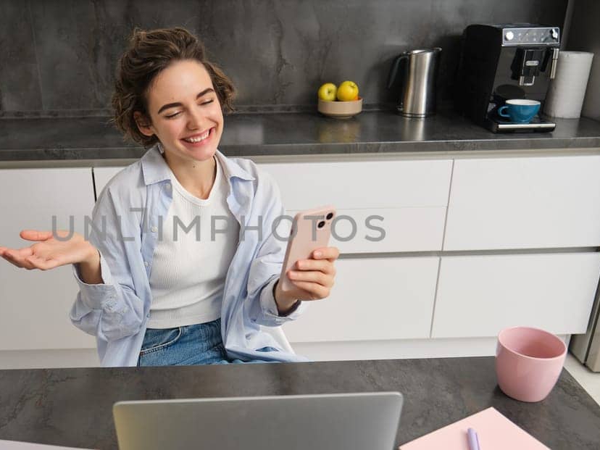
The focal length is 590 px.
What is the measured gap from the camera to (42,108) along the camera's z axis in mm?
2071

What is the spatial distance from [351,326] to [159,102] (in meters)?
1.23

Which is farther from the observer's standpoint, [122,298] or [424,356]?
[424,356]

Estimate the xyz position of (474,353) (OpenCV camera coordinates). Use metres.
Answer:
(0.60, 0.46, 2.19)

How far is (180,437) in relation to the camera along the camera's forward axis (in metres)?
0.50

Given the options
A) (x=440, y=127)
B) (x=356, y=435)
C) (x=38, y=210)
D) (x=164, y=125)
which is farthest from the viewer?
(x=440, y=127)

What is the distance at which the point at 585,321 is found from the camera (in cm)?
213

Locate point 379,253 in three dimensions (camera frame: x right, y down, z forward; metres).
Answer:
(0.24, 0.09, 1.92)

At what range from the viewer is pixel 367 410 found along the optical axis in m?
0.53

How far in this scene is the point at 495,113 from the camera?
1.93 meters

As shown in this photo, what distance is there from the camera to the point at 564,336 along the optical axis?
2.24m

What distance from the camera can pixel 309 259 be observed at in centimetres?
82

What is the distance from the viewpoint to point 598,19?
6.73ft

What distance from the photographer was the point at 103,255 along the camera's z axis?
1.10 m

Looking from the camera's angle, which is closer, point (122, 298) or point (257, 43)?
point (122, 298)

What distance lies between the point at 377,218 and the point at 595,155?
65 cm

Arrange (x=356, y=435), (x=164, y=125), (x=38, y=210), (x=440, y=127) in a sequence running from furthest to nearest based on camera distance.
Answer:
(x=440, y=127) > (x=38, y=210) > (x=164, y=125) > (x=356, y=435)

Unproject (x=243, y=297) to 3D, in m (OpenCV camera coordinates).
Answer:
(-0.11, 0.14, 1.16)

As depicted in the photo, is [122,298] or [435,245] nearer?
[122,298]

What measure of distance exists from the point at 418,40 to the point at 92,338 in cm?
157

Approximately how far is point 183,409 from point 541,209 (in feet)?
5.40

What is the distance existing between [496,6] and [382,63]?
429mm

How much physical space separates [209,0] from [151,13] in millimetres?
209
